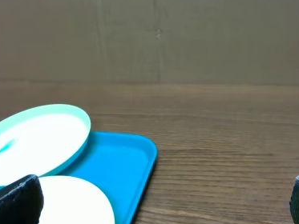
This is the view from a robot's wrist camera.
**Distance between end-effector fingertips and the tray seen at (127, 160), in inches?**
12.1 in

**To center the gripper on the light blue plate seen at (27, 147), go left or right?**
left

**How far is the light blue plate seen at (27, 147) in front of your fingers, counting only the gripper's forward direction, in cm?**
28.0 cm

